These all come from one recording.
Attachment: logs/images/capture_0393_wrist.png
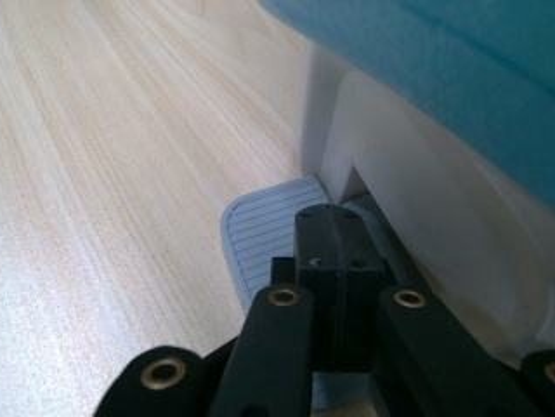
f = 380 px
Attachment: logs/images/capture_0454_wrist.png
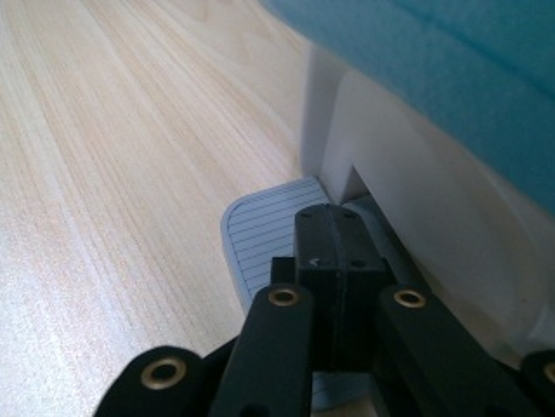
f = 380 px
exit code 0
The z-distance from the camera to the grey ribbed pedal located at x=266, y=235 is 4.6 in.
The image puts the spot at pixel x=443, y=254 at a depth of 3.1 in.
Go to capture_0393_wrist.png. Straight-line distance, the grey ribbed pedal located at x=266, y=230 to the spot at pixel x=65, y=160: 3.2 in.
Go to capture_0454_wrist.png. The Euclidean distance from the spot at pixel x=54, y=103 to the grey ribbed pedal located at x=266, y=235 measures 4.3 in.
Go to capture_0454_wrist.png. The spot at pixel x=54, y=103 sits 6.2 in from the camera.
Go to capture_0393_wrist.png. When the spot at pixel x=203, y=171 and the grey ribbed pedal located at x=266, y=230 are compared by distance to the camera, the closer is the grey ribbed pedal located at x=266, y=230.
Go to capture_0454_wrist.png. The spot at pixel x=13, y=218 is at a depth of 5.0 in.
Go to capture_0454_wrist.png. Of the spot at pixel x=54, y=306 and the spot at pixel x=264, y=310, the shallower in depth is the spot at pixel x=264, y=310.
